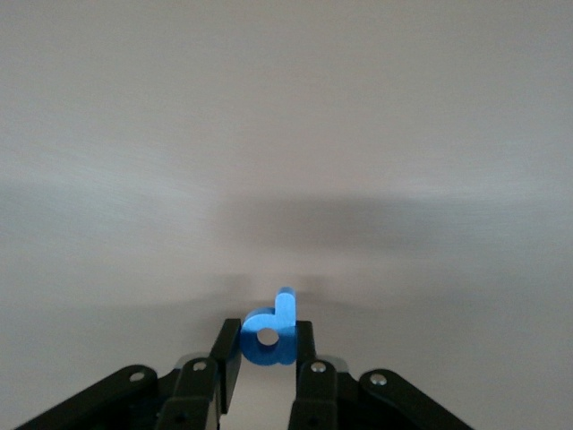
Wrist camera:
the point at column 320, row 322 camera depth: 20 centimeters.
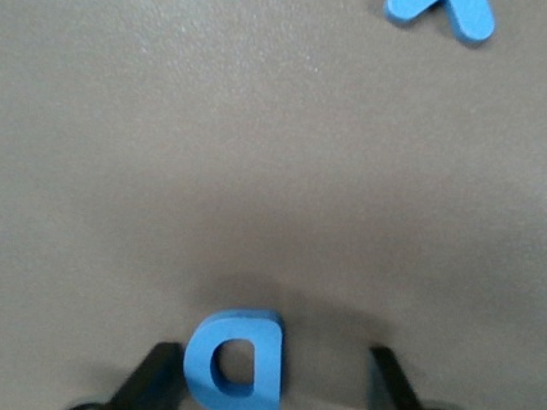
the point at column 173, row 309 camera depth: 15 centimeters.
